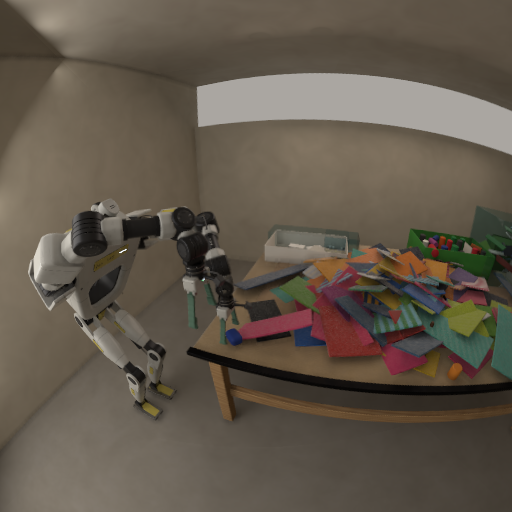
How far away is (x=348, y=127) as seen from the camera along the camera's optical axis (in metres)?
2.401

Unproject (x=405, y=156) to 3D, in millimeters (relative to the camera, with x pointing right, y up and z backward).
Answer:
(1743, 1160, -2304)

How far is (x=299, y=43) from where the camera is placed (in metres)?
1.512

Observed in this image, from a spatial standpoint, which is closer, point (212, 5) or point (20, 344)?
point (212, 5)

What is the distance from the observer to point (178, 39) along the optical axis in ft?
4.312

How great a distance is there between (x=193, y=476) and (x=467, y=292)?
204.3cm

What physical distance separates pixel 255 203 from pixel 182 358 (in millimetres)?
2121

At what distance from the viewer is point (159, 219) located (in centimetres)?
64.9

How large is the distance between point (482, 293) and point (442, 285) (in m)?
0.347

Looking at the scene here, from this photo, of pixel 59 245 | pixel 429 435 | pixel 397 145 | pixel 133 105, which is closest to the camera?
pixel 59 245

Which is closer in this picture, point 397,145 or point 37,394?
point 37,394

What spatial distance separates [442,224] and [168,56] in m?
3.579

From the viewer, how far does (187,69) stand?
2.049 metres

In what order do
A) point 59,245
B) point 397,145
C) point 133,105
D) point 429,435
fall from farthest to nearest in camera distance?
point 397,145 → point 133,105 → point 429,435 → point 59,245

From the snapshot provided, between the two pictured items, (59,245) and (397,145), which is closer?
(59,245)

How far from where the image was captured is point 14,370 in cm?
100.1

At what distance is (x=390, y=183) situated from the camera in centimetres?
250.0

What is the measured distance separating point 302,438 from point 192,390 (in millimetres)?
864

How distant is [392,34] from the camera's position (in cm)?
105.9

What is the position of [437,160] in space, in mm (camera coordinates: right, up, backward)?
(2150, 1131, -2167)

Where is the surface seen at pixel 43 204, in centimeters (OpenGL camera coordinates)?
(-154.4, 37.4, -126.6)

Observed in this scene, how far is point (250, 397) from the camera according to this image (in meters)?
1.215

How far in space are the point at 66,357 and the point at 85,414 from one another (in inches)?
21.16
